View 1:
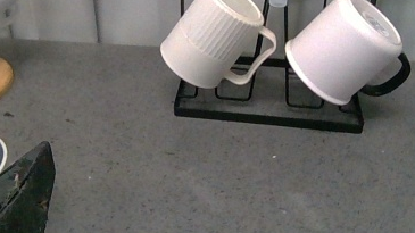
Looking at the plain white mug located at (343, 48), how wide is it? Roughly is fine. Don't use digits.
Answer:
eleven centimetres
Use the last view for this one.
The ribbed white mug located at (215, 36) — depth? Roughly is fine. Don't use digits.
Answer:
forty-seven centimetres
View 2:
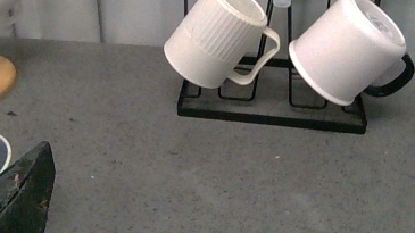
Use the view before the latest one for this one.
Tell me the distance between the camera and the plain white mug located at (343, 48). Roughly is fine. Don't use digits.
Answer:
forty-five centimetres
